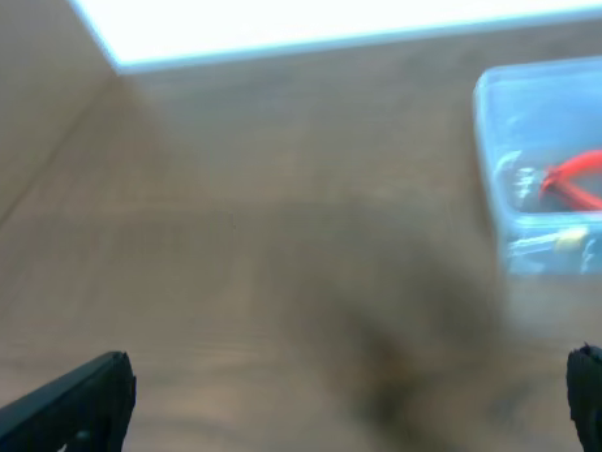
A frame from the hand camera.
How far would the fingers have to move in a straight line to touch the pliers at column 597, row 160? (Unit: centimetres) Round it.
It measures 42 centimetres.
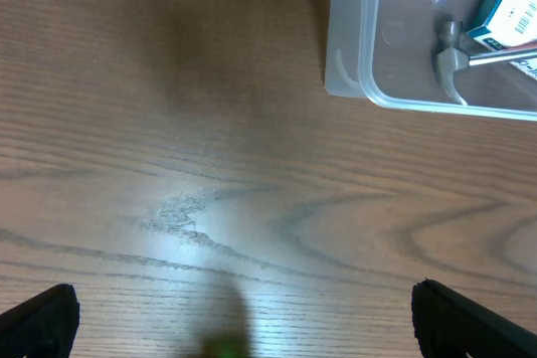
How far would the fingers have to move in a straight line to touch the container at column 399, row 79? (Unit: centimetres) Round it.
It measures 24 centimetres.
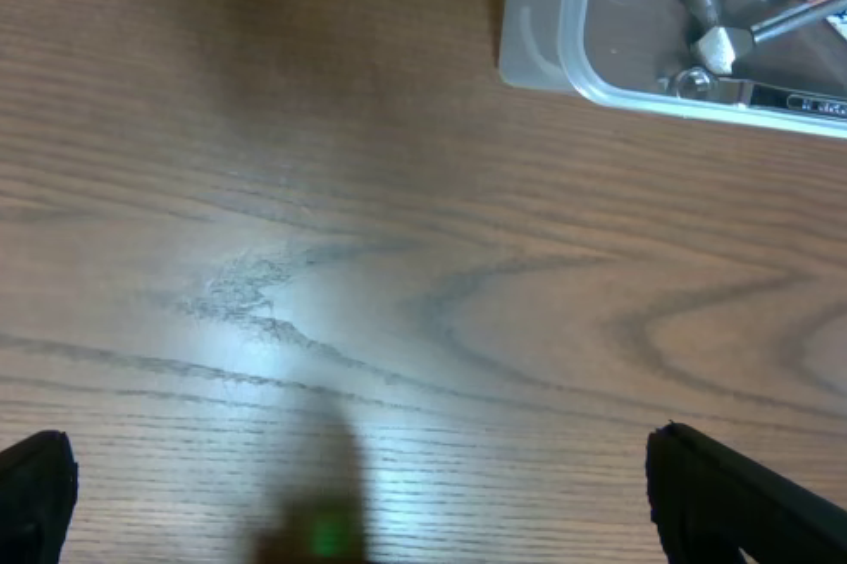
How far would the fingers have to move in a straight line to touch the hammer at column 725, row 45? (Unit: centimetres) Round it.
It measures 26 centimetres.
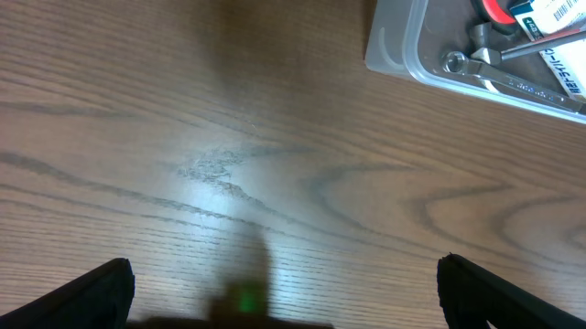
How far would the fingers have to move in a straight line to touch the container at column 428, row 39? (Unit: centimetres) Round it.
It measures 24 centimetres.
